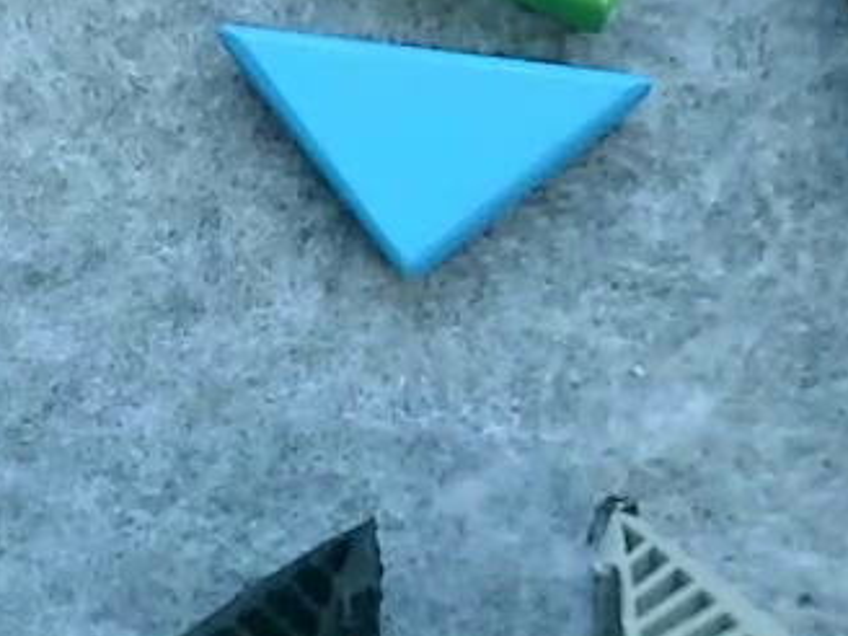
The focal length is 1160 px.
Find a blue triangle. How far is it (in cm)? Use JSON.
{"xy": [438, 125], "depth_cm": 12.2}
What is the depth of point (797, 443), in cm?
12.7
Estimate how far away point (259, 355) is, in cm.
12.8
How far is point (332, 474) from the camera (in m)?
0.127
